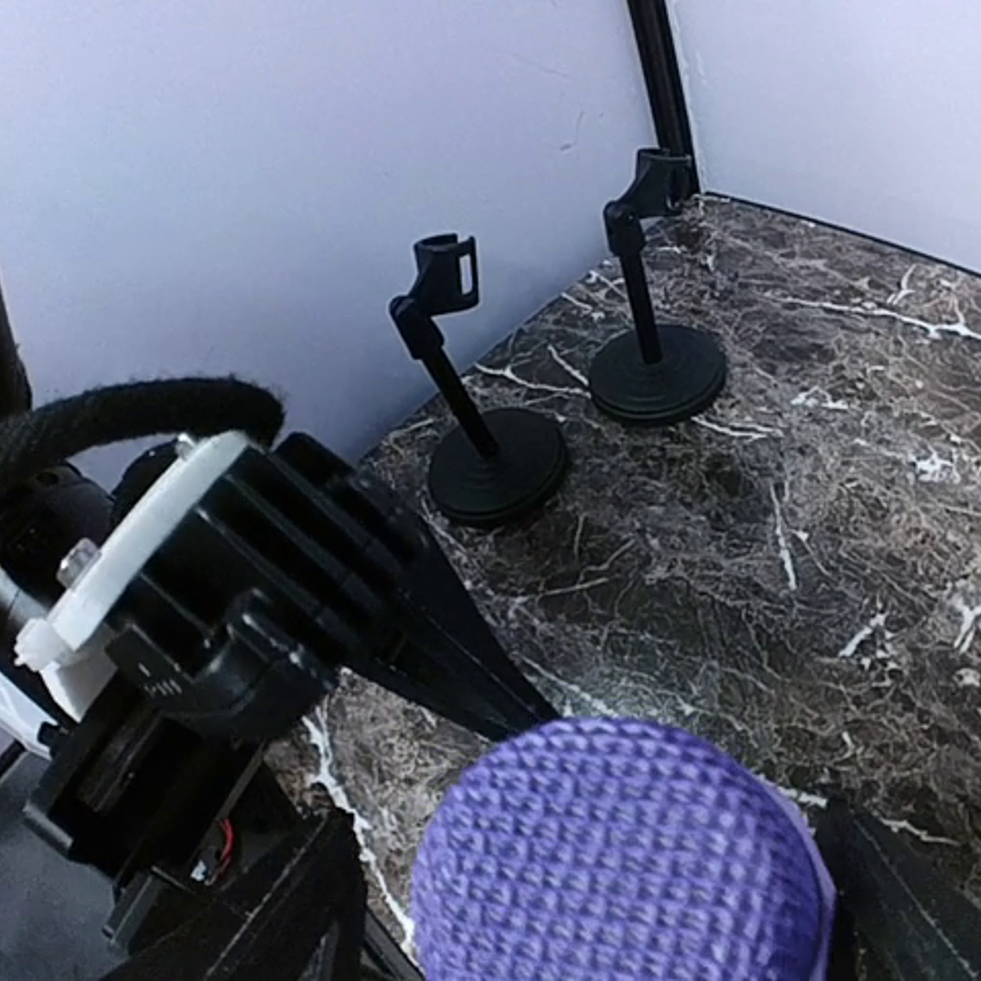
Quick one: is the stand at [497, 469] right or left of the gripper in the frame? -> left
So if the stand at [497, 469] were to go to where the microphone at [597, 849] is, what's that move in the camera's left/right, up/down and forward/back? -> 6.7 cm to the right, 5.4 cm down, 45.9 cm back
